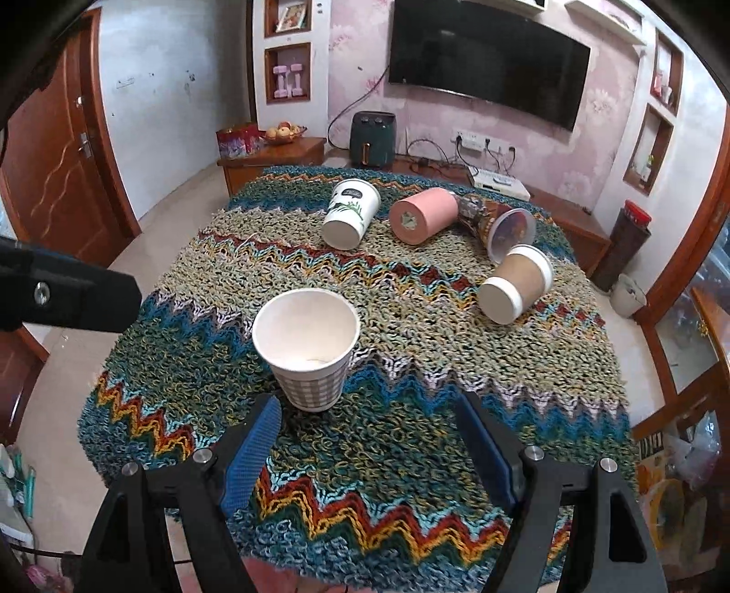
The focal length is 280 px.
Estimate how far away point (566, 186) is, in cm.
131.6
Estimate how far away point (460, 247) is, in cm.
38.8
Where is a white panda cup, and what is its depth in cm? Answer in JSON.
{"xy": [356, 198], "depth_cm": 34.3}
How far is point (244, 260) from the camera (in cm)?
35.1
